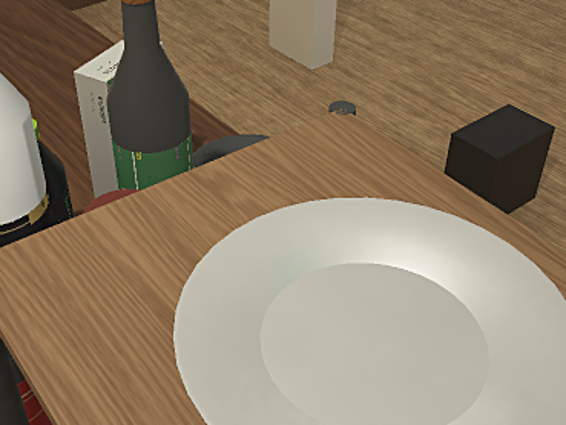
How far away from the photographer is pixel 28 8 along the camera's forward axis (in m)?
1.27

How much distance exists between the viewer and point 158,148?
27.16 inches

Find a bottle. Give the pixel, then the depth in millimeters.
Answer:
[146,95], 663 millimeters

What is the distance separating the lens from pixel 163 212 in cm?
49.0

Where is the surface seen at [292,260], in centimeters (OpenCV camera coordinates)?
(0.5, 2.8, 44.7)

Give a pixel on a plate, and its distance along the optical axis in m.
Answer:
(381, 355), 0.399 m

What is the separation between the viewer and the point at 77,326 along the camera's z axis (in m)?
0.41

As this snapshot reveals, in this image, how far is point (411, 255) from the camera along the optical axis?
453 millimetres

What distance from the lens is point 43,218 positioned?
2.086 ft

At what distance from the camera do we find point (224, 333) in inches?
15.68

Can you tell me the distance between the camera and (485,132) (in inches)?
85.03
